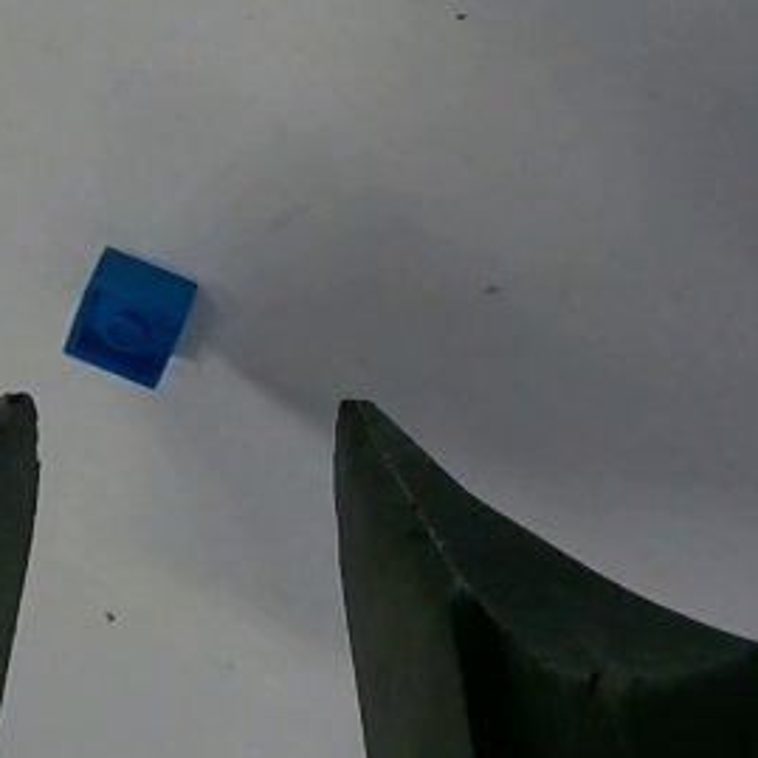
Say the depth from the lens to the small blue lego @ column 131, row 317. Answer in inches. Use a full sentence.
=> The estimated depth of the small blue lego @ column 131, row 317 from the camera is 6.6 in.
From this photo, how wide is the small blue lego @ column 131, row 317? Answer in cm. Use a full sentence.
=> The small blue lego @ column 131, row 317 is approximately 1.6 cm in width.
